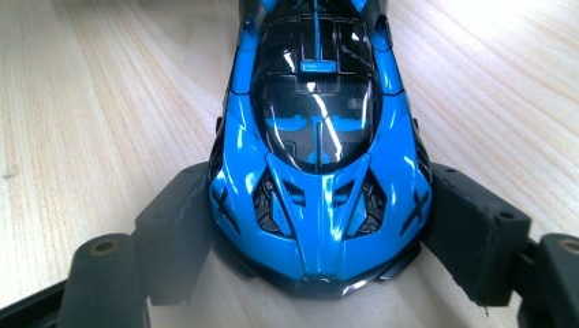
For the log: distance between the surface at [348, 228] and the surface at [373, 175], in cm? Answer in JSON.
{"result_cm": 1.5}
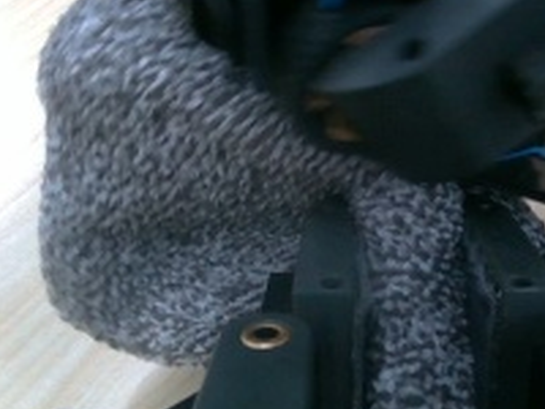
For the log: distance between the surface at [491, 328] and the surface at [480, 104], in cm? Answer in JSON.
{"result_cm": 2.8}
